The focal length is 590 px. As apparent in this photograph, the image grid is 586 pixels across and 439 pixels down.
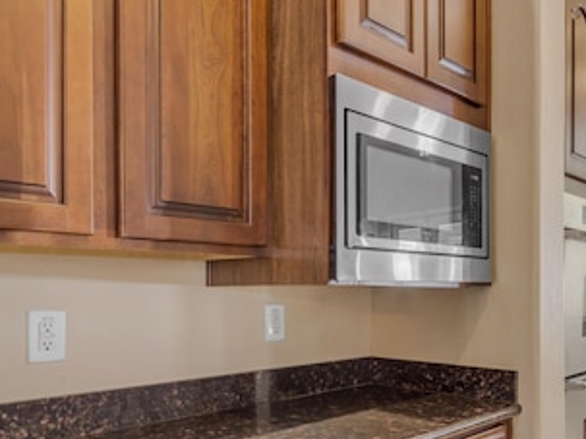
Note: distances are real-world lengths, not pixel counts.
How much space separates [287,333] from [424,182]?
691 mm

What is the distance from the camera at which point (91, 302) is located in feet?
5.21

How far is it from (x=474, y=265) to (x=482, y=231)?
4.7 inches

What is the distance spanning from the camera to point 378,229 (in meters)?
1.52

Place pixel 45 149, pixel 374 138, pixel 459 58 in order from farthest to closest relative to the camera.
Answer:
pixel 459 58 > pixel 374 138 > pixel 45 149

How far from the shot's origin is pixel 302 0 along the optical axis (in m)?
1.59

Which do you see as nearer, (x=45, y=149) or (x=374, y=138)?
(x=45, y=149)

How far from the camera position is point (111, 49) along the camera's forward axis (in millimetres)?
1394

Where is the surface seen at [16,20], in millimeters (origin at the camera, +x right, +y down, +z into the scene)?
(-501, -363, 1278)

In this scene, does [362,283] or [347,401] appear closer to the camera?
[362,283]

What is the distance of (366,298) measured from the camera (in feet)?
7.15

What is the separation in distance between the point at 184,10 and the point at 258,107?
0.27m

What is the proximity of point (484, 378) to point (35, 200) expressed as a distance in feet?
4.35

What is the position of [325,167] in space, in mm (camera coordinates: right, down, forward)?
(87, -122, 1470)

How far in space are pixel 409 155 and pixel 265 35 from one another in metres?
0.49

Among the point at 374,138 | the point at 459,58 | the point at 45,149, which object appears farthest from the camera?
the point at 459,58

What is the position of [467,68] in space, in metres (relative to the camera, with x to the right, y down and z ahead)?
(0.55, -0.47, 1.85)

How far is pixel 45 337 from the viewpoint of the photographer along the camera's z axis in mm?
1502

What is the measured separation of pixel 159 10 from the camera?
57.8 inches

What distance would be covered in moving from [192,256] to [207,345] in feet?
0.93

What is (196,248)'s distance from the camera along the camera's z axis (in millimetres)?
1499

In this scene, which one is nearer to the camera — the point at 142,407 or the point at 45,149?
the point at 45,149

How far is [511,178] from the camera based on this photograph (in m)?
1.81
